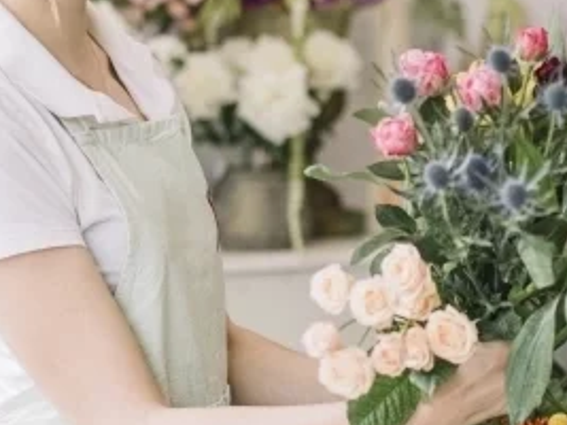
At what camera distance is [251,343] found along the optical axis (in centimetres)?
183

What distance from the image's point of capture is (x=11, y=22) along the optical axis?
5.31ft

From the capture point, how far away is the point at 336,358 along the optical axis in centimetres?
134

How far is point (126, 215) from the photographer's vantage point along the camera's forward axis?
158 cm

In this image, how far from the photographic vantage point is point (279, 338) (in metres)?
3.44

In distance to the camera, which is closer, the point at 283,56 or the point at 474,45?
the point at 283,56

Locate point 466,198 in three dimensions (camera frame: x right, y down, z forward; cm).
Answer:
(13, -1, 130)

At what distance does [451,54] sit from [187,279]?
8.68 feet

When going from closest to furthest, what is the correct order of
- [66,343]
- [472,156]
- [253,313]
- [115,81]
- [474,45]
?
[472,156]
[66,343]
[115,81]
[253,313]
[474,45]

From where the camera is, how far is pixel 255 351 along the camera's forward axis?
1.82m

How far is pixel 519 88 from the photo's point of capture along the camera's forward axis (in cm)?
138

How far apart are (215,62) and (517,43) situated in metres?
2.09

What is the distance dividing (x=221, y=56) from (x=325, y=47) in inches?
8.1

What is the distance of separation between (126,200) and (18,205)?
12 centimetres

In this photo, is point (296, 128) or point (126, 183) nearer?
point (126, 183)

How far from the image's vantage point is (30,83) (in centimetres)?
159

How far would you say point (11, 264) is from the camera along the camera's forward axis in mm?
1486

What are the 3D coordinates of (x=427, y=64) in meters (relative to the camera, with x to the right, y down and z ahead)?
(0.11, -0.11, 1.37)

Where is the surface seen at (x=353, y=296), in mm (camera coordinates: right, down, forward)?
(52, 62, 1316)

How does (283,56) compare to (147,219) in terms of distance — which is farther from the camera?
(283,56)

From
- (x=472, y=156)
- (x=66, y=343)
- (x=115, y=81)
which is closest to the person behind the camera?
(x=472, y=156)

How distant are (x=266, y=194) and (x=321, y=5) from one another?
40 cm

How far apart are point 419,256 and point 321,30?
89.9 inches
